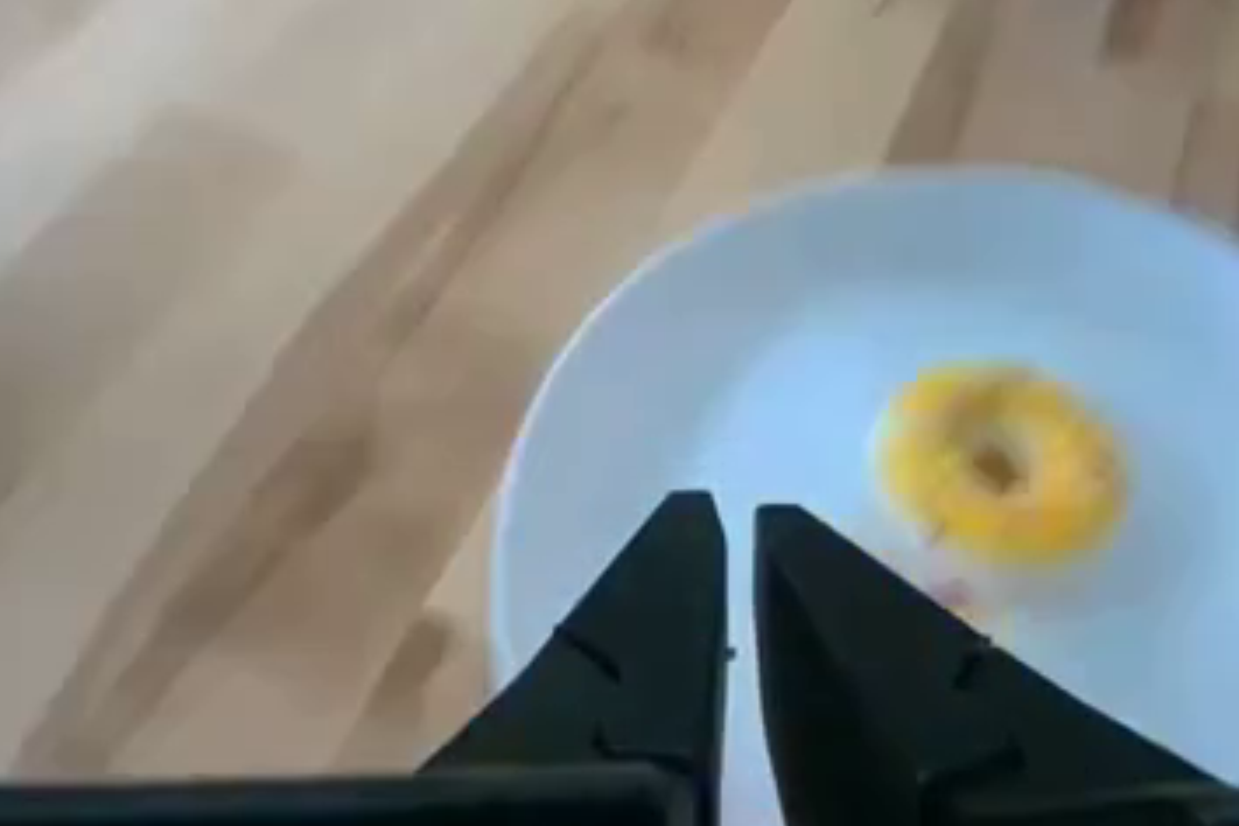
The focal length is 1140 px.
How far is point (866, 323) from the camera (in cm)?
26.1
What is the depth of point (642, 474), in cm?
23.0
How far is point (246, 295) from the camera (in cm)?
26.6
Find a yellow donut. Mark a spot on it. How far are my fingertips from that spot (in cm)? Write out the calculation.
Where the fingertips would meet: at (752, 550), depth ~ 11.0 cm
Yellow donut: at (999, 460), depth ~ 22.5 cm
Ahead = object depth - fingertip depth = 22.5 - 11.0 = 11.5 cm
Right of the fingertips ~ 6.0 cm
Down from the fingertips ~ 0.2 cm
Straight-line distance = sqrt(ahead**2 + right**2 + down**2) = sqrt(11.5**2 + 6.0**2 + 0.2**2) = 13.0 cm
